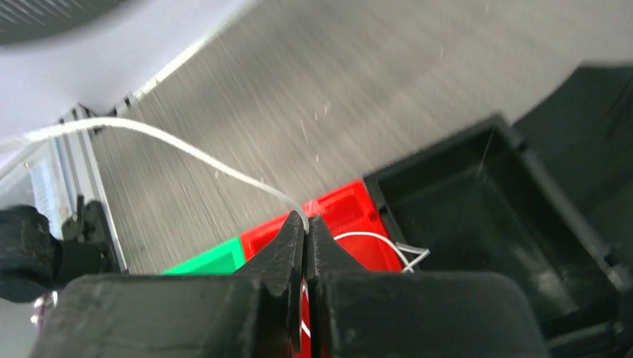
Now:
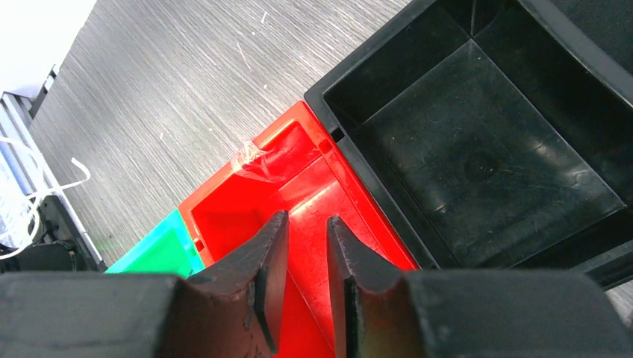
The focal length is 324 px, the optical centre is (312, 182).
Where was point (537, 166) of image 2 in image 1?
[517, 267]
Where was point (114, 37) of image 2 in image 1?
[196, 88]
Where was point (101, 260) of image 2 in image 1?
[126, 268]
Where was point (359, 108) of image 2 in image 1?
[393, 194]
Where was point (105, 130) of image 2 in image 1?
[165, 157]
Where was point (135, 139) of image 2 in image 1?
[191, 172]
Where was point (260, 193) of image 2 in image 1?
hidden
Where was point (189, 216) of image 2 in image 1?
[248, 245]
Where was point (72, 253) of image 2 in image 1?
[102, 256]
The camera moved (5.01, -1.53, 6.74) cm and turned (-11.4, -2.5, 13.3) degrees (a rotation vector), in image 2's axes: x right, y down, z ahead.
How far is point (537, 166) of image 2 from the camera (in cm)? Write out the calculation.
Same point in image 1: (517, 267)
Lens distortion: small
Corrected for the turn = (517, 267) rotated by (11.4, 2.5, -13.3) degrees = (540, 152)
Parallax in y = 152 − 166 = -14 px
Pixels from centre = 152 − 182 = -30 px
Depth = (focal length × move down − pixels from centre × move ahead) / parallax = (324 × (-1.53) − (-30) × 6.74) / (-14) = (-495.72 − (-202.2)) / (-14) = -293.52 / (-14) = 21.0 cm
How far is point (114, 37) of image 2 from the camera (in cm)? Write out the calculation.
Same point in image 1: (196, 88)
Lens distortion: small
Corrected for the turn = (196, 88) rotated by (11.4, 2.5, -13.3) degrees = (177, 46)
Parallax in x = 177 − 114 = 63 px
Pixels from centre = 177 − 312 = -135 px
Depth = (focal length × move right − pixels from centre × move ahead) / parallax = (324 × 5.01 − (-135) × 6.74) / 63 = (1623.24 − (-909.9)) / 63 = 2533.14 / 63 = 40.2 cm
